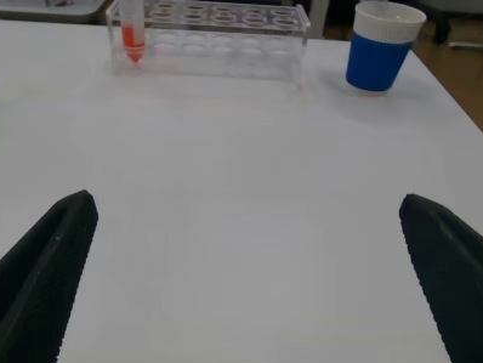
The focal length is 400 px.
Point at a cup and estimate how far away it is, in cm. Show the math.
Pixel: (387, 22)
Edges: (352, 42), (409, 50)
Span in pixels = √((409 - 352)² + (50 - 42)²) = 58 px
True span ≈ 6.6 cm
Depth = focal length · true span / span in pixels = 400 · 6.6 / 58 = 45.5 cm
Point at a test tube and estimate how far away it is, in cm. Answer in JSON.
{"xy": [131, 18], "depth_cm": 45.9}
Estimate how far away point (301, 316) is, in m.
0.26
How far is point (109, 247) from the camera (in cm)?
29.4
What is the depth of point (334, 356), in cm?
24.1
